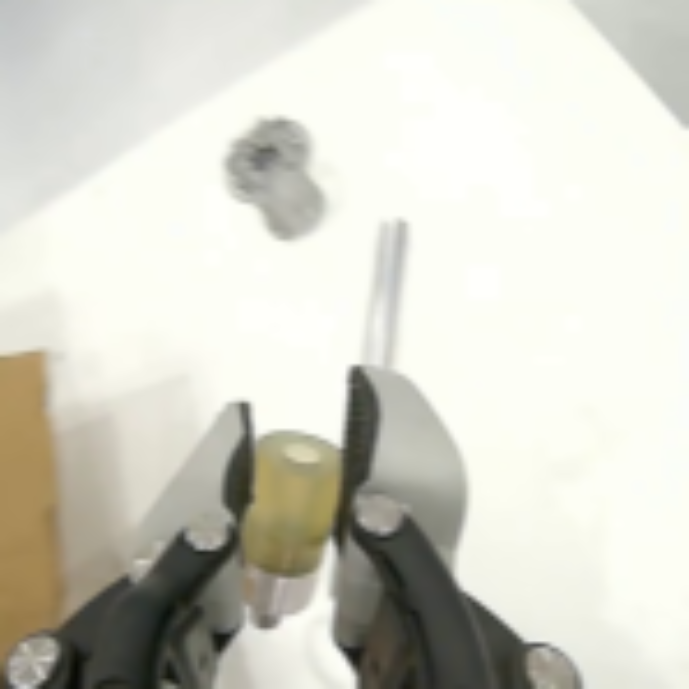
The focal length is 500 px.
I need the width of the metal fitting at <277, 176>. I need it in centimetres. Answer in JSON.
{"value_cm": 5.0}
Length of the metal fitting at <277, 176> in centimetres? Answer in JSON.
{"value_cm": 7.0}
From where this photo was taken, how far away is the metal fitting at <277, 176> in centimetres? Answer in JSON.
{"value_cm": 28.9}
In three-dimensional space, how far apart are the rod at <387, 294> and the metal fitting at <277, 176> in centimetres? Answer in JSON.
{"value_cm": 9.5}
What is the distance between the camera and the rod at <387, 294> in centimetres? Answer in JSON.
{"value_cm": 28.8}
